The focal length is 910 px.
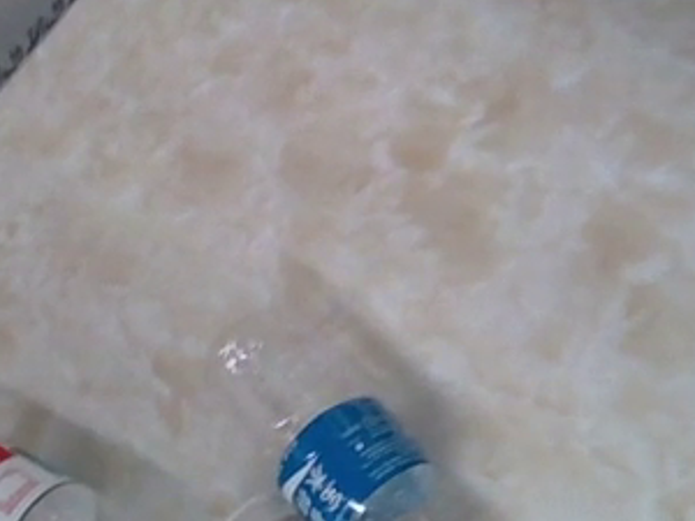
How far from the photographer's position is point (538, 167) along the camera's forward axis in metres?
0.54

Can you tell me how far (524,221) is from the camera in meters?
0.52

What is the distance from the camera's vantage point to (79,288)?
59.4cm

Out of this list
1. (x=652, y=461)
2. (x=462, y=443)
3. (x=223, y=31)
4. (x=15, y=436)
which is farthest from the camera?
(x=223, y=31)

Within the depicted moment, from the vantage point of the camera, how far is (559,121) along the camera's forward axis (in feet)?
1.79

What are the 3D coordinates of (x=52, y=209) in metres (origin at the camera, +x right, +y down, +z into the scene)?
(-0.208, -0.036, 0.633)

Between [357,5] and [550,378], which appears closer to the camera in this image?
[550,378]

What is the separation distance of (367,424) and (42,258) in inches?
11.51

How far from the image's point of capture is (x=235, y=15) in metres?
0.67

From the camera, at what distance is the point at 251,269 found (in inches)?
22.14

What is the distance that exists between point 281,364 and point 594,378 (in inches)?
6.73

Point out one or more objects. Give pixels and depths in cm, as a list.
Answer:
- blue-label bottle [360, 473]: 41.9 cm
- red-label bottle [10, 508]: 46.3 cm

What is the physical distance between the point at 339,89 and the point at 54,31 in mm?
273

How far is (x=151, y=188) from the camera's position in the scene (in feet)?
2.02

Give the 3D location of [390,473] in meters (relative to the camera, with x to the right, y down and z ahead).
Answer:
(0.019, 0.094, 0.418)

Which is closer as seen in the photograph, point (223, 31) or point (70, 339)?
point (70, 339)

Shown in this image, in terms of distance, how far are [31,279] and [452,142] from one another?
295mm

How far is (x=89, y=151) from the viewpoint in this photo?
0.65m
